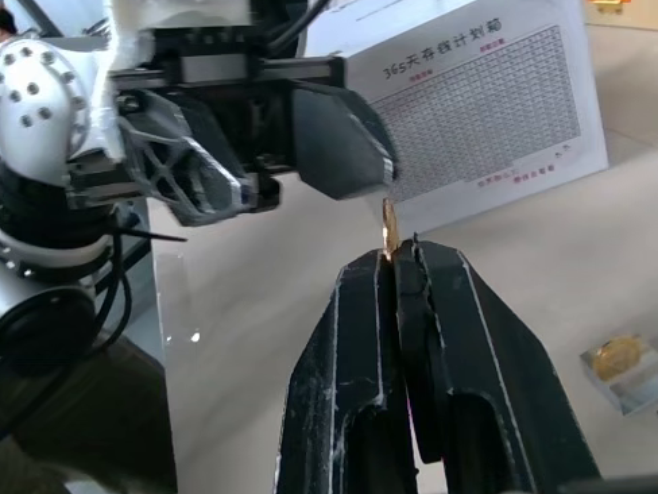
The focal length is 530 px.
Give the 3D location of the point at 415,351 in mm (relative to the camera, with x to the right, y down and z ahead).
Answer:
(11, 14, 70)

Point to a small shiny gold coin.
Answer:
[387, 226]

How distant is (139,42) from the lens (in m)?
0.17

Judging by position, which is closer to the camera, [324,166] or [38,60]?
[324,166]

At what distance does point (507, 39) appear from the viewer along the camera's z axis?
29.6cm

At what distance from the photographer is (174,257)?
504 millimetres

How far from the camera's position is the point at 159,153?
0.495 feet

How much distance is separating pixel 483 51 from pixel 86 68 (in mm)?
210

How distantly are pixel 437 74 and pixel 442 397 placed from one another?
28.6cm

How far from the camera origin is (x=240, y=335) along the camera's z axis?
38.7 centimetres

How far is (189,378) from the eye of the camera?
1.216 feet

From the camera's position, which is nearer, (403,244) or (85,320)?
(403,244)

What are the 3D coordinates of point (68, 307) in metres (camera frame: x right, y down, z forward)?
(-0.152, 0.035, 0.314)

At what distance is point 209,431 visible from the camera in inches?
12.97

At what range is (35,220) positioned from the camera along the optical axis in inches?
11.15

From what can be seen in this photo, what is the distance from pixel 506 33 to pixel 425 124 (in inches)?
2.82

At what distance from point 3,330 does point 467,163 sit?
0.956ft

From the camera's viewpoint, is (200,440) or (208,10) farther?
(200,440)
